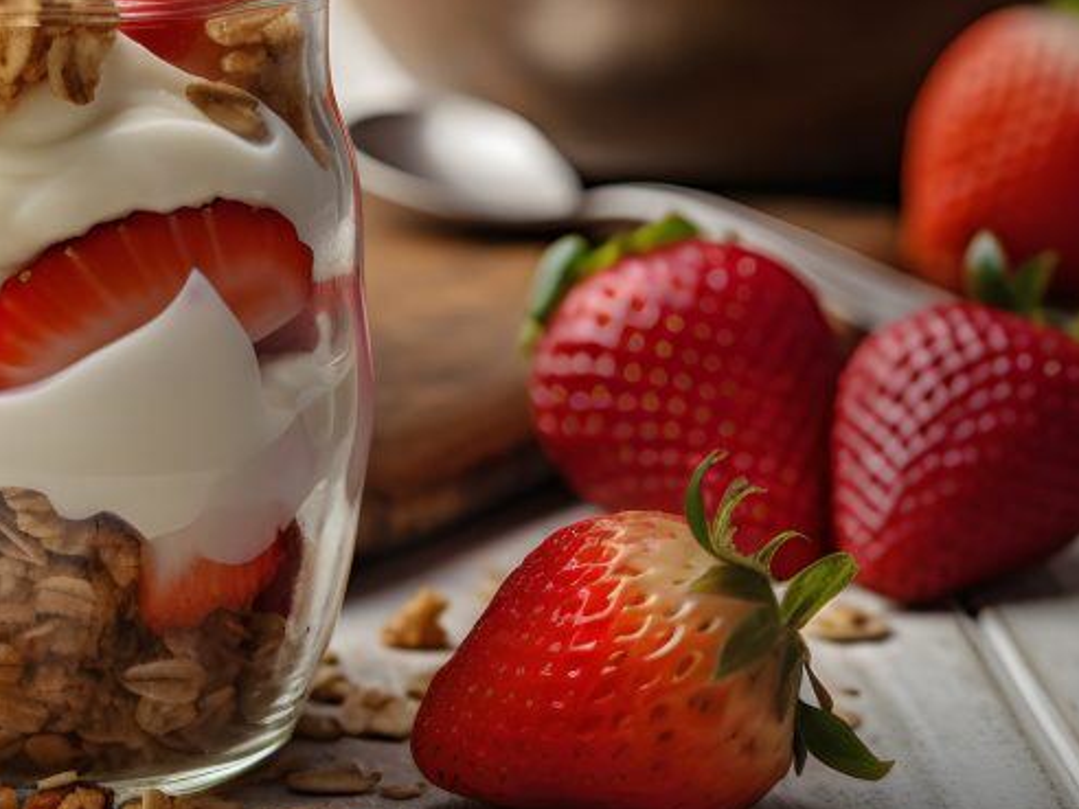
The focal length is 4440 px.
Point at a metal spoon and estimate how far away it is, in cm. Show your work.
Pixel: (549, 194)
Edges: (351, 130), (950, 297)
Size in the image = √((950 − 351)² + (297 − 130)²) = 622 px
Real size ≈ 9.7 cm
Depth = focal length × real size ÷ size in the image = 4440 × 9.7 ÷ 622 = 69.2 cm
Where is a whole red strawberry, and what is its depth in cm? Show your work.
Pixel: (639, 676)
Edges: (415, 720), (849, 577)
Size in the image = √((849 − 415)² + (720 − 577)²) = 457 px
Real size ≈ 4.9 cm
Depth = focal length × real size ÷ size in the image = 4440 × 4.9 ÷ 457 = 47.6 cm
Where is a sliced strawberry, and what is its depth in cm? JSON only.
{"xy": [141, 288], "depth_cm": 47.1}
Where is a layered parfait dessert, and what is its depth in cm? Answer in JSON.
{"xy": [44, 325], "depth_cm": 47.0}
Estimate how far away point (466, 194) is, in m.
0.70
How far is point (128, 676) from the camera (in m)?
0.48
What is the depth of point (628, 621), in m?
0.47
